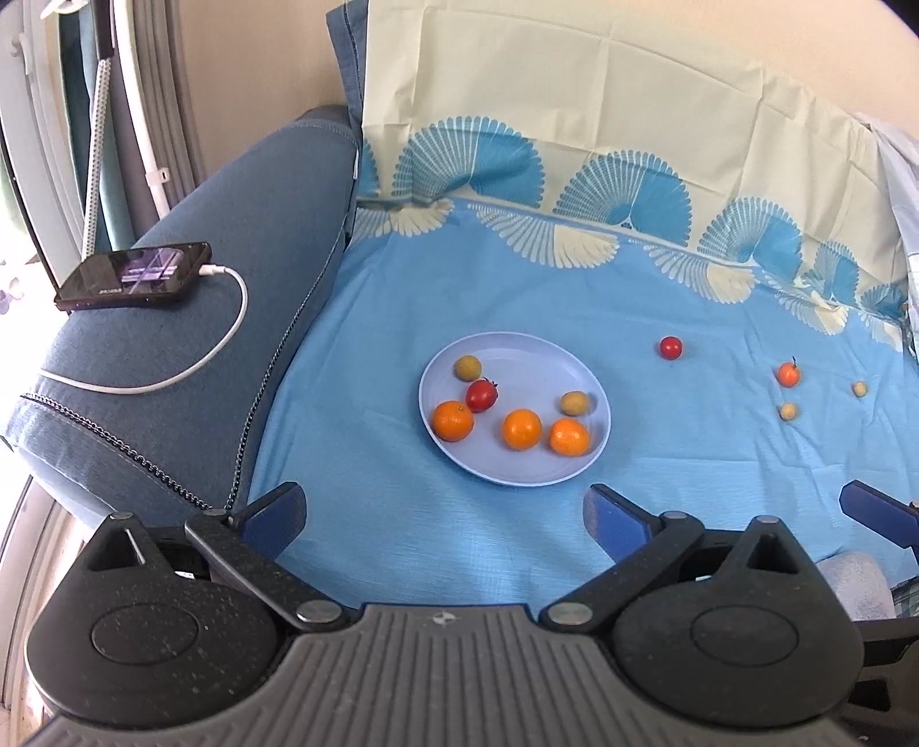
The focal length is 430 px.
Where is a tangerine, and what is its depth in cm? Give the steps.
Pixel: (451, 421)
Edges: (431, 421), (474, 421)
Size in the image = 474 − 431 = 43 px
True size ≈ 4.0 cm
Depth = focal length × true size / size in the image = 430 × 4.0 / 43 = 40.0 cm
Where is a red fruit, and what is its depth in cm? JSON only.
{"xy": [483, 392], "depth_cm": 42.1}
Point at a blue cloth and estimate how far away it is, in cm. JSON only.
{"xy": [400, 525], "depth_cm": 34.3}
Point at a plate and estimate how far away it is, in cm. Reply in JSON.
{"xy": [531, 372], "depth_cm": 46.9}
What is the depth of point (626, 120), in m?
0.57
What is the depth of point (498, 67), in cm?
54.1
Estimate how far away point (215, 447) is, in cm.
29.7
